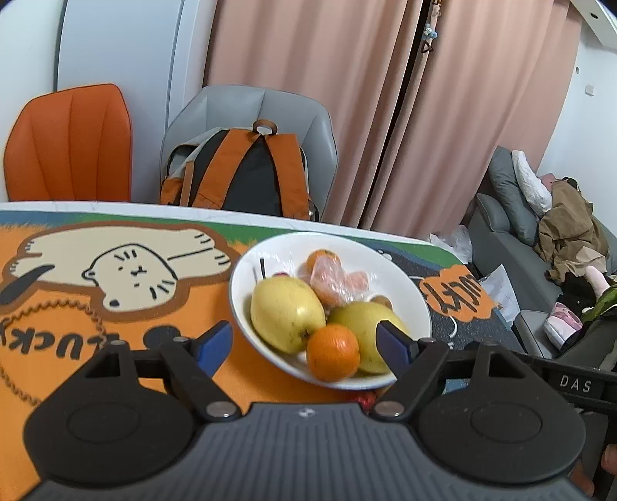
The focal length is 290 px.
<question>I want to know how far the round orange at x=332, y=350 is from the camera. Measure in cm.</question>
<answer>18.9cm</answer>
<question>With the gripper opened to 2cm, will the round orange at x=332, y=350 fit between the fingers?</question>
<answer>No</answer>
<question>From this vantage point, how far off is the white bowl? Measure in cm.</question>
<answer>32.5cm</answer>
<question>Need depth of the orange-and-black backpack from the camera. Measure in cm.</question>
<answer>61.7cm</answer>
